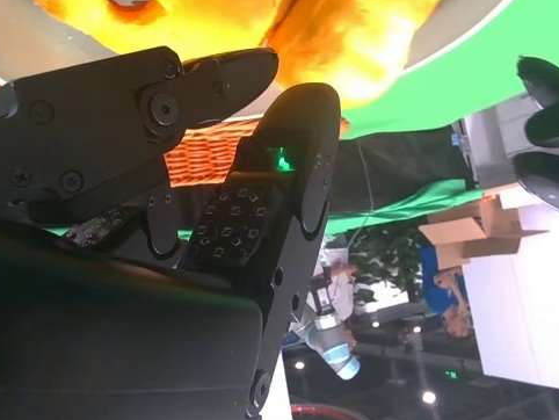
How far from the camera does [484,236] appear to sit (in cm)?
226.0

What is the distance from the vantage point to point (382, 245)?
15.216 ft

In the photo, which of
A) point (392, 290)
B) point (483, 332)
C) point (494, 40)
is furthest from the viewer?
point (392, 290)

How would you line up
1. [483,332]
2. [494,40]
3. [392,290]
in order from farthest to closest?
[392,290], [483,332], [494,40]

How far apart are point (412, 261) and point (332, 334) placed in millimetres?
3361

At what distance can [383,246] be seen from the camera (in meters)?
4.630

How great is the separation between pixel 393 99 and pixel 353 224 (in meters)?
0.723

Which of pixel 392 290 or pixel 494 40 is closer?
pixel 494 40

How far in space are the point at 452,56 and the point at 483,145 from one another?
1.985 metres

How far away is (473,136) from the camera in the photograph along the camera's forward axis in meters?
2.272

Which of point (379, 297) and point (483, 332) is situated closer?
point (483, 332)

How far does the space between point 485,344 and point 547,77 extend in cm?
287.5

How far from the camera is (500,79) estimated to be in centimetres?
55.1

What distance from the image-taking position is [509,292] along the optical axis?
8.396 ft

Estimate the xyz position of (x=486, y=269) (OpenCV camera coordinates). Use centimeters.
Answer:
(120.5, 34.6, 265.6)

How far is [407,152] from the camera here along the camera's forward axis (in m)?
1.194

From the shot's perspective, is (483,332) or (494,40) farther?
(483,332)

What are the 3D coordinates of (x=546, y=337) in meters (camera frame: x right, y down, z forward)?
(1.410, 0.669, 2.421)

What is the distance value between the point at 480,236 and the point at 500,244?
0.144 m

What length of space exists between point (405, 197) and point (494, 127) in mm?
1290

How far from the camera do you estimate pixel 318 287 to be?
4.374ft

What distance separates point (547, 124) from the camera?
0.244 meters

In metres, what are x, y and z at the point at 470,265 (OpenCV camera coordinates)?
(1.153, 0.331, 2.756)
